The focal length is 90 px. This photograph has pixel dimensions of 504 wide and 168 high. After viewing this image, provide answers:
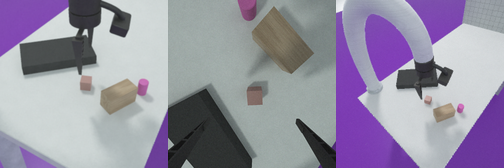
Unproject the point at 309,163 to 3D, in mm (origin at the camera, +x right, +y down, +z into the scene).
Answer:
(159, 219, 258)

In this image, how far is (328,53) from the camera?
18.6cm

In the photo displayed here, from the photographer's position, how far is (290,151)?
0.823 feet

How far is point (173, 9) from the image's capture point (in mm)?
178

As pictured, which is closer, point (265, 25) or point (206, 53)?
point (265, 25)

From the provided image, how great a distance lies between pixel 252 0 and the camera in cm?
13.3

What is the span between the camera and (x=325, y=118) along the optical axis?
222 millimetres

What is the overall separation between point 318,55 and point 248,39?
0.144 meters

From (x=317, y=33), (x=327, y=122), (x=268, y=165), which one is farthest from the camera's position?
(x=268, y=165)

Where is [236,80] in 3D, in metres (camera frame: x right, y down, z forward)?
(-0.036, -0.008, 0.208)

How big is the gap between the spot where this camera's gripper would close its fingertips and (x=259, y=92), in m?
0.068

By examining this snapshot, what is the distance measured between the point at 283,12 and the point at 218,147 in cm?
31.2

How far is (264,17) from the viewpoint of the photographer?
129 millimetres

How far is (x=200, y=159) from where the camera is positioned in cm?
22.8

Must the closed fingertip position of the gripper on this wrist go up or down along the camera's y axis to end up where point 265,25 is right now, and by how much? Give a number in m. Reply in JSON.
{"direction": "up", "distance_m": 0.130}

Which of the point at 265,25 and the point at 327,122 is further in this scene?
the point at 327,122

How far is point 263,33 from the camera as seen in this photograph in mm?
135

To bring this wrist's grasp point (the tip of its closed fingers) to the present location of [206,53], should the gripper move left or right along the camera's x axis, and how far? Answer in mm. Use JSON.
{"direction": "left", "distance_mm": 95}

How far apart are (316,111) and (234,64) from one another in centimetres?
21.6

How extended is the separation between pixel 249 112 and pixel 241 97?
43mm

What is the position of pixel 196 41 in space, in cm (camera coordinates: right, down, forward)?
(-11.2, -8.7, 19.0)

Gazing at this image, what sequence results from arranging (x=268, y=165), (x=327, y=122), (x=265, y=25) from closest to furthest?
(x=265, y=25) < (x=327, y=122) < (x=268, y=165)

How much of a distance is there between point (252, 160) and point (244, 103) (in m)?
0.174

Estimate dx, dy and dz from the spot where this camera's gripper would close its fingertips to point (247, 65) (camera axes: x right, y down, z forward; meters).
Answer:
(-0.010, -0.087, 0.077)

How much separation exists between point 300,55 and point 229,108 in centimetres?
18.6

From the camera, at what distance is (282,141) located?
24.4cm
